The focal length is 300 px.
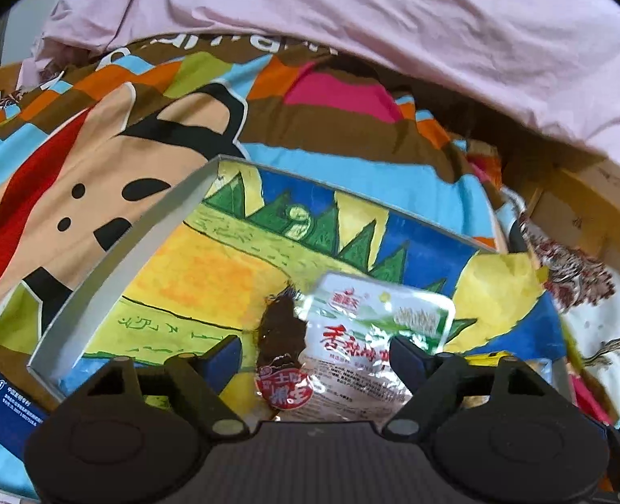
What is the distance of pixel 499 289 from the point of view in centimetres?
25.5

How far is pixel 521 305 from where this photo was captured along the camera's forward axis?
0.24 metres

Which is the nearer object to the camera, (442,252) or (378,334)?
(378,334)

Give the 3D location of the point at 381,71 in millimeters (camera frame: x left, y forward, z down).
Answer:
(-110, 400, -286)

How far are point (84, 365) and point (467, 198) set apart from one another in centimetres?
40.5

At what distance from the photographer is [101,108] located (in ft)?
0.76

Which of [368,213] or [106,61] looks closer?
[368,213]

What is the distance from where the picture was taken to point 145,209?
235 mm

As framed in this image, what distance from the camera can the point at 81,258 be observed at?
7.21 inches

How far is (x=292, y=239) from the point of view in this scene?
25.9 centimetres

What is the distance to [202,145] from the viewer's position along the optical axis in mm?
285

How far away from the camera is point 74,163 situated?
0.703 ft

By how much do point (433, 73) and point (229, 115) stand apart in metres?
0.30

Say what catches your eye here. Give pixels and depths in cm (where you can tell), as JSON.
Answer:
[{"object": "clear packet", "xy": [282, 351]}, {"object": "blue carton", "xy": [12, 407]}, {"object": "shallow box", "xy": [125, 266], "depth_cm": 18.6}, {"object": "pink sheet", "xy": [354, 36], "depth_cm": 36.0}, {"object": "colourful cartoon blanket", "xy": [113, 149], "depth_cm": 23.6}]

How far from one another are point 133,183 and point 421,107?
452 millimetres

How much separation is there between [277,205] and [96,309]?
7.16 inches

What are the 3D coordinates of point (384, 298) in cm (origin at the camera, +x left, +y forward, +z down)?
(-4.7, 18.0, 2.9)

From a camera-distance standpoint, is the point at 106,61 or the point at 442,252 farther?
the point at 106,61
